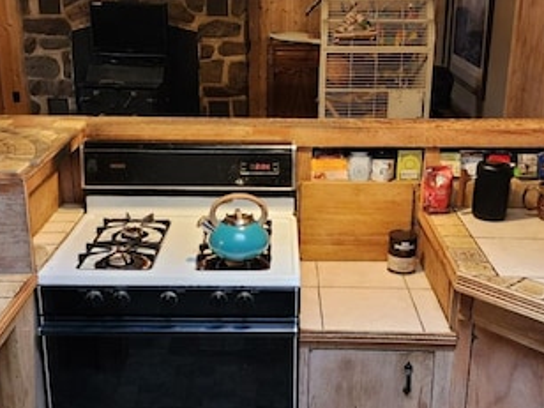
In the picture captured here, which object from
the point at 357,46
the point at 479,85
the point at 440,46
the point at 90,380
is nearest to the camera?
the point at 90,380

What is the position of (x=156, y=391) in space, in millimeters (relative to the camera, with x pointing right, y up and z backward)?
(-338, -548, -2235)

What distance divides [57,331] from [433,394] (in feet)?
3.69

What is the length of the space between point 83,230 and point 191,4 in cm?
470

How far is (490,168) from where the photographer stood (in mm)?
2525

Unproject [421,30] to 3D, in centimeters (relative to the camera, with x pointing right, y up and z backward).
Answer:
(65, 76, -341)

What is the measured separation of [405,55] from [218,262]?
162cm

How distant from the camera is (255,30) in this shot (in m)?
6.88

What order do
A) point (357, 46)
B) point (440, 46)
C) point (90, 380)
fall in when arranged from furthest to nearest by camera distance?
1. point (440, 46)
2. point (357, 46)
3. point (90, 380)

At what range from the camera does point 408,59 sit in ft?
11.2

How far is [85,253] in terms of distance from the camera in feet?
7.43

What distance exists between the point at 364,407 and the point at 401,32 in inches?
69.7

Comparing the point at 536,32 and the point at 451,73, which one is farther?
the point at 451,73

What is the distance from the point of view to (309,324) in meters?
2.29

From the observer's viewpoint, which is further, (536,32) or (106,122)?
(536,32)

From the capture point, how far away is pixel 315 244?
2724mm

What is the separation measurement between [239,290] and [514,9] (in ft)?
9.11

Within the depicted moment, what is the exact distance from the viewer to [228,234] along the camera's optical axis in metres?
2.20

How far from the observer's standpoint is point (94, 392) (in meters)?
2.24

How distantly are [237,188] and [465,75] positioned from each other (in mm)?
3259

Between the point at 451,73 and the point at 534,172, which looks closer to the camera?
the point at 534,172

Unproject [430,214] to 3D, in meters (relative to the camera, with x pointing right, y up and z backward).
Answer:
(0.53, -0.04, -2.61)

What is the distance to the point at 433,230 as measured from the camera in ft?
8.16
